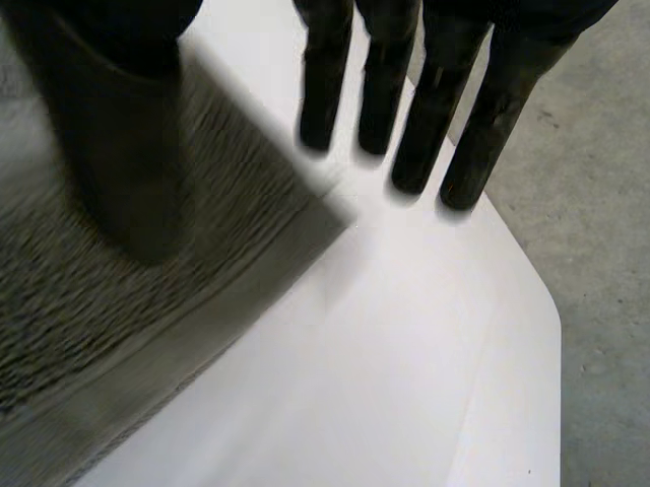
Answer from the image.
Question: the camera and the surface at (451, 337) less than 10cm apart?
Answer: no

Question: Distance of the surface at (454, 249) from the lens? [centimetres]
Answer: Around 37.0cm.

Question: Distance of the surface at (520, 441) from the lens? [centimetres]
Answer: About 30.2cm from the camera.

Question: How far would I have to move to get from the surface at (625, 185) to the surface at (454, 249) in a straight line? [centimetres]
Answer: Approximately 25.7cm.

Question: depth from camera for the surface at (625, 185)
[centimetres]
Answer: Estimated at 46.0cm.

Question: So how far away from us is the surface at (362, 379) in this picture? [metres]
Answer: 0.203m from the camera.

